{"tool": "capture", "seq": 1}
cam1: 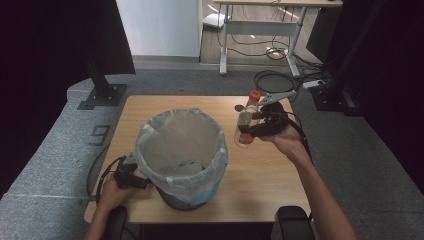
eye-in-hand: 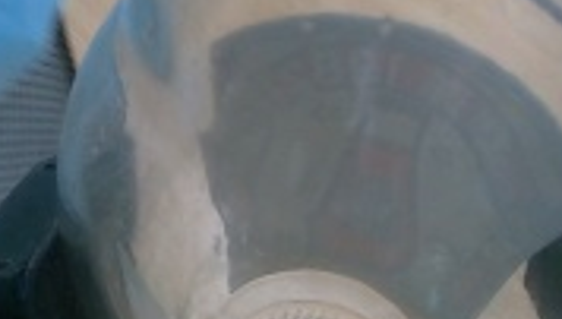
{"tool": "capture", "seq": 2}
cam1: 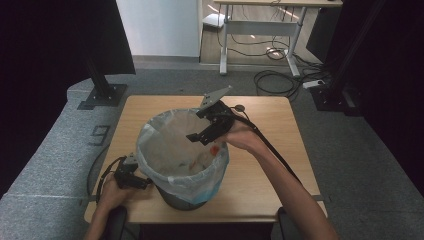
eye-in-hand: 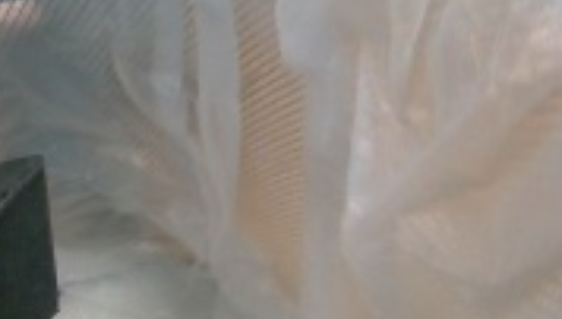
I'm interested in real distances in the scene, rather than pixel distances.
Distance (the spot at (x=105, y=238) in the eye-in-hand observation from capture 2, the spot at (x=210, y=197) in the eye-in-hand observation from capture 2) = 6.7 centimeters
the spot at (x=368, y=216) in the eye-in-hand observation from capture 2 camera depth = 18.1 centimeters
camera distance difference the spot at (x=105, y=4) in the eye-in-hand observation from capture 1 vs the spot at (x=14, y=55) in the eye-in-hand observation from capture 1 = 32.8 centimeters
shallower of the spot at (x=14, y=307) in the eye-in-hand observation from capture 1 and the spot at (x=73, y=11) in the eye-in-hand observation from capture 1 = The spot at (x=14, y=307) in the eye-in-hand observation from capture 1
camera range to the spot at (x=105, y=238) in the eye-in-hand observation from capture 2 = 31.9 centimeters
